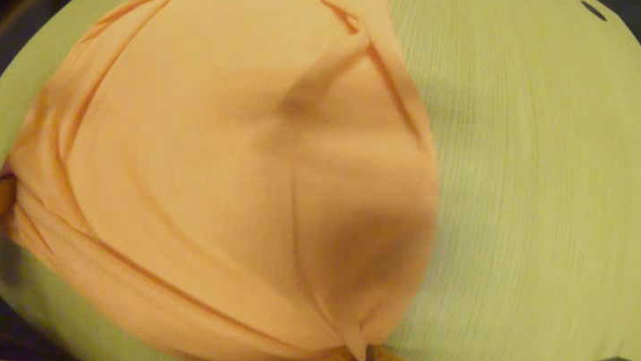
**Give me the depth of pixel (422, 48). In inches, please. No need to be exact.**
~6 in.

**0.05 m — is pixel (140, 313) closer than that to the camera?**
No.

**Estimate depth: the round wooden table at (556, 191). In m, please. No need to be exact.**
~0.13 m.

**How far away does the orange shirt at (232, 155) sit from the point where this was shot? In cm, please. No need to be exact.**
~14 cm.

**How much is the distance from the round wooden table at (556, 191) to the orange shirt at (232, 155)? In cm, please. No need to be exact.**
~19 cm.

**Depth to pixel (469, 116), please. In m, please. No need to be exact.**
~0.14 m.

